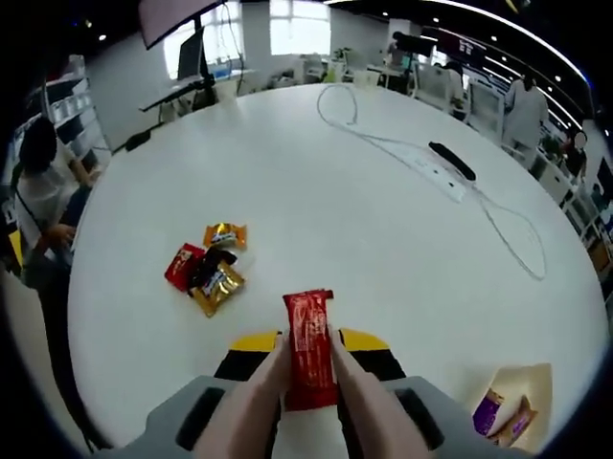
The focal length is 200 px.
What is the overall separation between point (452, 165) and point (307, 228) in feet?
0.99

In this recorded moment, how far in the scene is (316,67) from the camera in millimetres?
3157

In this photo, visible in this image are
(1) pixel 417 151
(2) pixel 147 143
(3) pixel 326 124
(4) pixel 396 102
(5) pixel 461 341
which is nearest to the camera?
(5) pixel 461 341

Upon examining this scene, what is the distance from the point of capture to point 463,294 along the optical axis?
14.6 cm

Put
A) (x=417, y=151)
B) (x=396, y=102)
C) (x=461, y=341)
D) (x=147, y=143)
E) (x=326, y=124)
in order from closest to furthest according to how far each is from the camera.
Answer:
1. (x=461, y=341)
2. (x=417, y=151)
3. (x=326, y=124)
4. (x=147, y=143)
5. (x=396, y=102)

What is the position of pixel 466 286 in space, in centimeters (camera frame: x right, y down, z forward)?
(15.3, 4.8, 15.0)

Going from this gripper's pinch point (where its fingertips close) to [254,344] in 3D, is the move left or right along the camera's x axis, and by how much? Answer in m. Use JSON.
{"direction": "left", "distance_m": 0.038}

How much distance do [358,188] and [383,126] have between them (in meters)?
0.25

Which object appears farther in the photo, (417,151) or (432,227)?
(417,151)

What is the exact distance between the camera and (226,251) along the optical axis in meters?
0.17

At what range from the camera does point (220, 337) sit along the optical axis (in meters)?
0.13

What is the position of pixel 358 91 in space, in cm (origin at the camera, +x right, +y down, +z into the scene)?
(19.0, -56.9, 62.5)

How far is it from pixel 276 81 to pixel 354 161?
4.92 metres

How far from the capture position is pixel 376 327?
5.33 inches

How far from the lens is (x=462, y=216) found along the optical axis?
8.16 inches

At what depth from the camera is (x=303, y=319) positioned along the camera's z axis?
0.12 m

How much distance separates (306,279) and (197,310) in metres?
0.10

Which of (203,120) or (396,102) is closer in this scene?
(203,120)

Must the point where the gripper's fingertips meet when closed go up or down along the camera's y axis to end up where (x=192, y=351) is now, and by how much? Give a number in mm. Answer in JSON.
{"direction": "down", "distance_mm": 33}

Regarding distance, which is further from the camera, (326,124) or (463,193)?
(326,124)

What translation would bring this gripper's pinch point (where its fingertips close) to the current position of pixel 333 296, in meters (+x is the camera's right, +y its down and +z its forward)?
(0.007, -0.010, 0.021)

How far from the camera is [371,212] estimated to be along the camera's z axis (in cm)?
20.7

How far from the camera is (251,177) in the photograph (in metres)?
0.25

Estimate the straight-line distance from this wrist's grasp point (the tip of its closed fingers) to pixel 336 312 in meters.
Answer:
0.02

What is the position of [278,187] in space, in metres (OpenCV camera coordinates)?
(-0.037, -0.058, 0.231)

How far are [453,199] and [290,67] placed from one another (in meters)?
5.19

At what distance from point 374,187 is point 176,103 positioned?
1.70m
